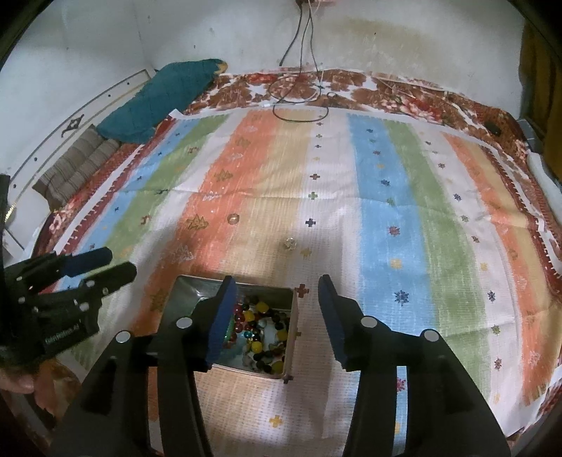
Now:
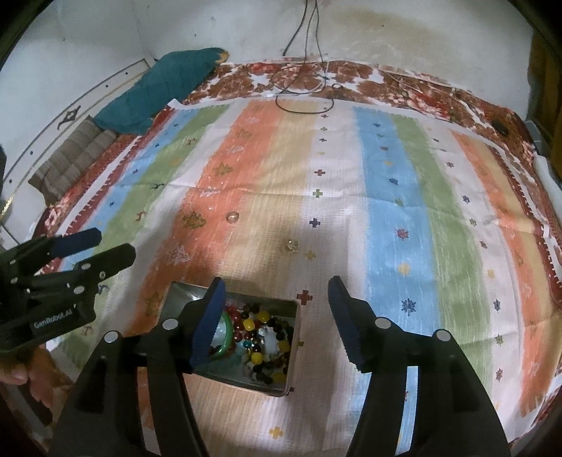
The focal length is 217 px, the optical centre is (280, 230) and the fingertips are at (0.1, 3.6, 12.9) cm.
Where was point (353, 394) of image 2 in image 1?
[350, 381]
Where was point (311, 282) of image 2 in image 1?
[308, 276]
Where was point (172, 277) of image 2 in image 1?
[177, 274]
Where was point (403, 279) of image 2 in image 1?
[395, 273]
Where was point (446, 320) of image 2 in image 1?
[439, 311]
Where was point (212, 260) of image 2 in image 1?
[214, 259]
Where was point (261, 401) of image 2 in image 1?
[261, 390]
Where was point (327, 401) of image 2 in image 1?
[325, 389]
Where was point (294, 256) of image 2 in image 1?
[291, 253]
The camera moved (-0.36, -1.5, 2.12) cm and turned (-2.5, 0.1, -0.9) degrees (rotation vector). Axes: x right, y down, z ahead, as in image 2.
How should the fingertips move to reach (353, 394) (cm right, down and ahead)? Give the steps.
Match in image 1: (350, 381)
Lens distortion: too large to triangulate
Depth by eye ≈ 17.5 cm
Right of the camera ≈ 7.9 cm
Down from the camera ≈ 17.8 cm
Offset = (right, down, depth) - fingertips = (7.9, 17.8, 17.5) - (0.1, 3.6, 12.9) = (7.8, 14.2, 4.6) cm
Would closing now pinch that exact spot? no
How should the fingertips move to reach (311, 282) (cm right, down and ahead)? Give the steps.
Match in image 1: (308, 276)
Lens distortion: small
With the camera's turn undone = (308, 276) rotated by (2.5, -0.1, 0.9) degrees = (307, 267)
Disparity in y = 267 - 282 = -15 px
Pixels from centre = 267 - 230 = 37 px
Depth = (focal length · move down - pixels from centre · move ahead) / disparity = (217 · (-1.5) - 37 · 2.12) / (-15) = (-325.5 - 78.44) / (-15) = -403.94 / (-15) = 26.9 cm
Right of the camera ≈ 4.0 cm
Down from the camera ≈ 6.6 cm
Offset = (right, down, depth) - fingertips = (4.0, 6.6, 26.9) - (0.1, 3.6, 12.9) = (3.9, 3.0, 14.0) cm
Would closing now pinch that exact spot? no
